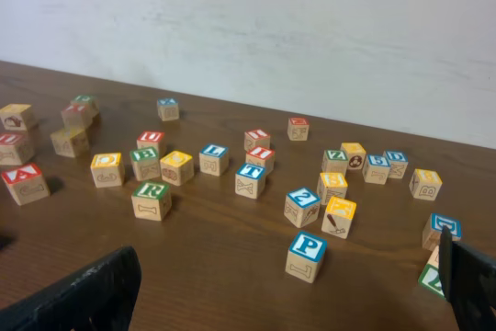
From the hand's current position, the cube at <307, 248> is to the right.
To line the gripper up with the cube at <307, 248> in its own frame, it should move 0.7 inches to the right and 4.5 inches down.
